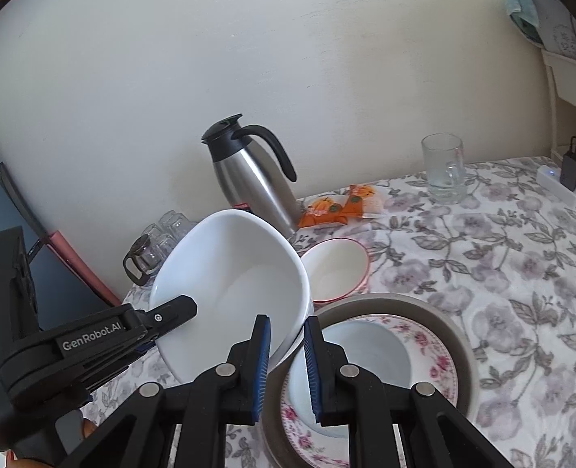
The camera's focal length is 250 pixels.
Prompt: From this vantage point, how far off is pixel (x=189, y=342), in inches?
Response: 6.1 inches

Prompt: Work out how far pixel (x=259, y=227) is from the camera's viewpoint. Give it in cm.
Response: 15.9 centimeters

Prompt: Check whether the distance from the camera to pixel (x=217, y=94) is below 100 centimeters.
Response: Yes

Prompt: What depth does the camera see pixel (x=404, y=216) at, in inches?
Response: 16.7 inches

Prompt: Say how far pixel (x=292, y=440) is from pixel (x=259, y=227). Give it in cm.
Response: 20.8 centimeters

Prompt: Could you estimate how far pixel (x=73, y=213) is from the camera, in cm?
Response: 92.8 centimeters

